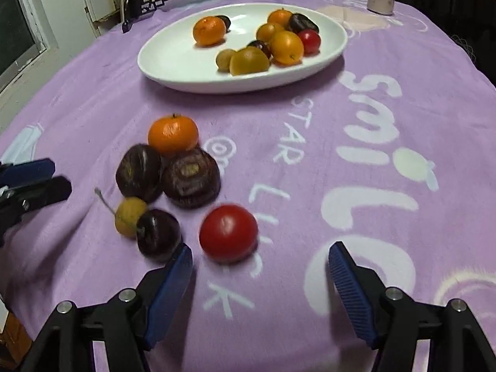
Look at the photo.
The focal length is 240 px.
Which way would a fan aimed from the red tomato at pixel (229, 233) at the small yellow fruit at pixel (130, 216) push the air, right or left as seen by the camera?
[A] right
[B] left
B
Which direction would be a mistaken instruction for sliding from the small yellow fruit at pixel (130, 216) over to the red tomato at pixel (229, 233) in this image, left or right?
[A] right
[B] left
B
